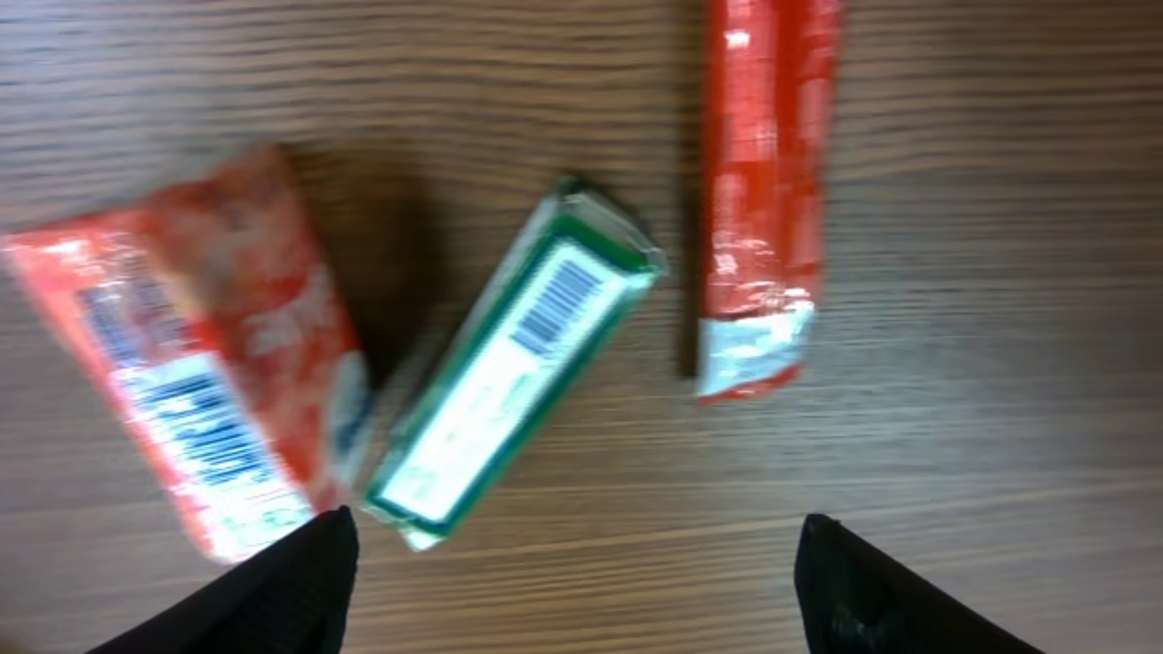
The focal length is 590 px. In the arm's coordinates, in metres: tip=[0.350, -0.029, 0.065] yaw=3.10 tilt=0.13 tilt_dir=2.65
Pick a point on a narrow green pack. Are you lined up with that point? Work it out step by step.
Narrow green pack: pixel (584, 264)
Spot straight below the gripper: (553, 390)
Offset right in the picture ≈ 0.006 m
Offset up in the picture ≈ 0.029 m
Picture right, in the arm's axes = (cos(yaw), sin(yaw)) = (cos(3.10), sin(3.10)) = (-0.999, 0.042)
Picture up, in the arm's axes = (-sin(yaw), cos(yaw)) = (-0.042, -0.999)
Move = offset right × picture right + offset up × picture up = 0.006 × (-0.999, 0.042) + 0.029 × (-0.042, -0.999) = (-0.007, -0.029) m
New position = tip + move = (0.350, -0.029) + (-0.007, -0.029) = (0.343, -0.058) m
Length of the move = √((-0.007)² + (-0.029)²) = 0.030 m
Lined up (within 0.02 m)? 0.030 ≥ 0.02, so no
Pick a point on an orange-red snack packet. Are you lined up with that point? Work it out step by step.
Orange-red snack packet: pixel (178, 284)
Spot straight below the gripper: (553, 390)
Offset right in the picture ≈ -0.063 m
Offset up in the picture ≈ 0.036 m
Picture right, in the arm's axes = (cos(yaw), sin(yaw)) = (cos(3.10), sin(3.10)) = (-0.999, 0.042)
Picture up, in the arm's axes = (-sin(yaw), cos(yaw)) = (-0.042, -0.999)
Move = offset right × picture right + offset up × picture up = -0.063 × (-0.999, 0.042) + 0.036 × (-0.042, -0.999) = (0.061, -0.039) m
New position = tip + move = (0.350, -0.029) + (0.061, -0.039) = (0.411, -0.068) m
Length of the move = √(0.061² + (-0.039)²) = 0.072 m
Lined up (within 0.02 m)? 0.072 ≥ 0.02, so no
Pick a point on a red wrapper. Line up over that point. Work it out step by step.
Red wrapper: pixel (773, 35)
Spot straight below the gripper: (553, 390)
Offset right in the picture ≈ 0.048 m
Offset up in the picture ≈ 0.072 m
Picture right, in the arm's axes = (cos(yaw), sin(yaw)) = (cos(3.10), sin(3.10)) = (-0.999, 0.042)
Picture up, in the arm's axes = (-sin(yaw), cos(yaw)) = (-0.042, -0.999)
Move = offset right × picture right + offset up × picture up = 0.048 × (-0.999, 0.042) + 0.072 × (-0.042, -0.999) = (-0.051, -0.070) m
New position = tip + move = (0.350, -0.029) + (-0.051, -0.070) = (0.299, -0.099) m
Length of the move = √((-0.051)² + (-0.070)²) = 0.087 m
Lined up before the move (within 0.02 m)? 0.087 ≥ 0.02, so no
